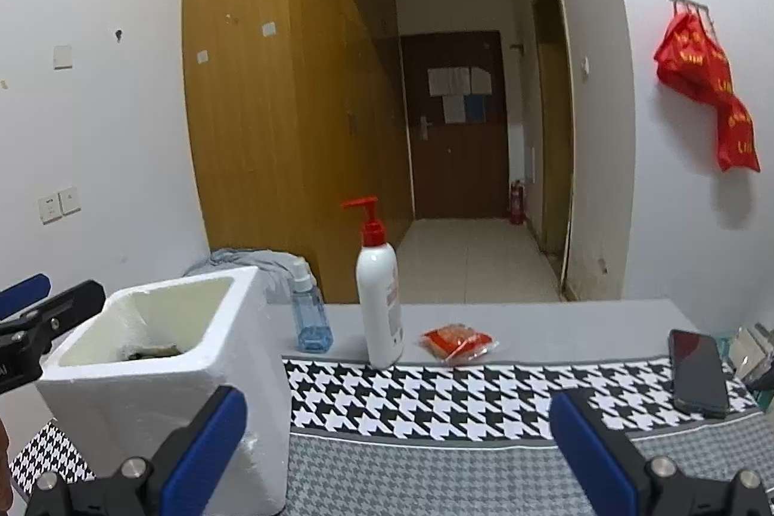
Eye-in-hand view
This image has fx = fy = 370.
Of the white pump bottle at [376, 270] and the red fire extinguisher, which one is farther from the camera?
The red fire extinguisher is deeper.

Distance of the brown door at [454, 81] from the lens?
333.9cm from the camera.

